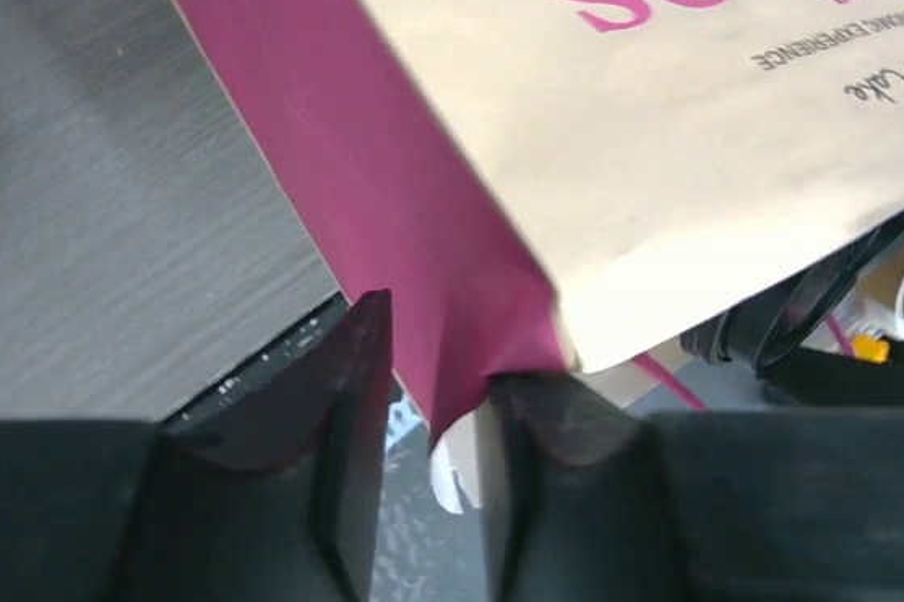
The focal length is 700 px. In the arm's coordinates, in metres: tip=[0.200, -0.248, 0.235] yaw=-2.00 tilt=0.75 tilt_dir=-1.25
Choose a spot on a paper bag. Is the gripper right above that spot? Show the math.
Paper bag: at (614, 54)
Where the gripper would land: (161, 105)
Gap right in the picture ~ 0.019 m
Gap up in the picture ~ 0.054 m
Picture right, in the arm's axes = (cos(yaw), sin(yaw)) = (cos(-2.00), sin(-2.00)) = (-0.416, -0.909)
Picture up, in the arm's axes = (-sin(yaw), cos(yaw)) = (0.909, -0.416)
Move = gap right * picture right + gap up * picture up = 0.019 * (-0.416, -0.909) + 0.054 * (0.909, -0.416) = (0.041, -0.040) m
New position = tip + move = (0.200, -0.248) + (0.041, -0.040) = (0.241, -0.288) m
Length of the move = sqrt(0.041**2 + (-0.040)**2) = 0.057 m
Lined up (within 0.02 m)? 0.057 >= 0.02, so no
